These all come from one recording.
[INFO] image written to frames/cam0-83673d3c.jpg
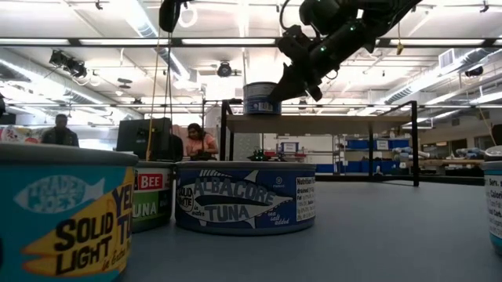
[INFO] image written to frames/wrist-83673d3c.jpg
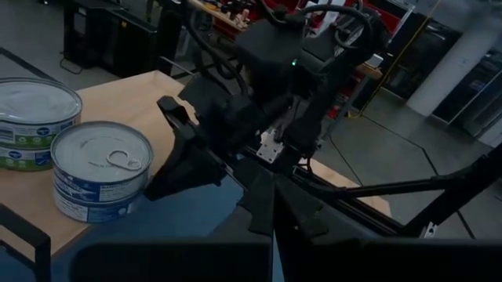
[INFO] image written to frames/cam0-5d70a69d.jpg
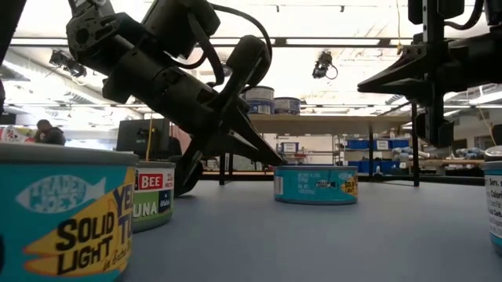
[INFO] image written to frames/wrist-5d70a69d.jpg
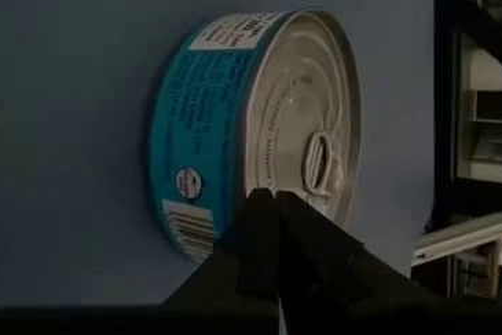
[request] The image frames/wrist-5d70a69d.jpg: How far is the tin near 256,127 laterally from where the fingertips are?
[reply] 5 mm to the left.
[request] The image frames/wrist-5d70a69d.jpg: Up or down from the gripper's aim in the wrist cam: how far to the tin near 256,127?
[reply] 16 mm up.
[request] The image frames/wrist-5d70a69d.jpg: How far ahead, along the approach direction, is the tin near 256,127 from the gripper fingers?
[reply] About 14 mm.
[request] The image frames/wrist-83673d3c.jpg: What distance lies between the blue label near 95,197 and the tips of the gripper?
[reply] About 193 mm.
